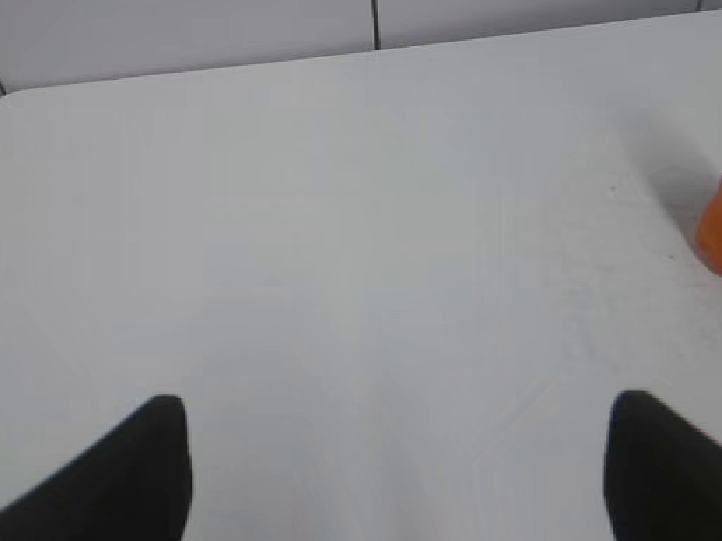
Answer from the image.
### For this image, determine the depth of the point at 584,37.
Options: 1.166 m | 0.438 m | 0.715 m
0.715 m

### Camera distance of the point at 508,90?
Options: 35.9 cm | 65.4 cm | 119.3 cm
65.4 cm

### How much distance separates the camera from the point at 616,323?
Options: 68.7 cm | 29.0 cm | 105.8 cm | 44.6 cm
44.6 cm

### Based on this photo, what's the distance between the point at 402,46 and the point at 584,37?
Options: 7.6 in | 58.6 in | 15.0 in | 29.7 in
7.6 in

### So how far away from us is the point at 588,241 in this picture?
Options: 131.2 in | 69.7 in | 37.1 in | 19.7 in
19.7 in

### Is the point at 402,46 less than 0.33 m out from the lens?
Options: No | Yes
No

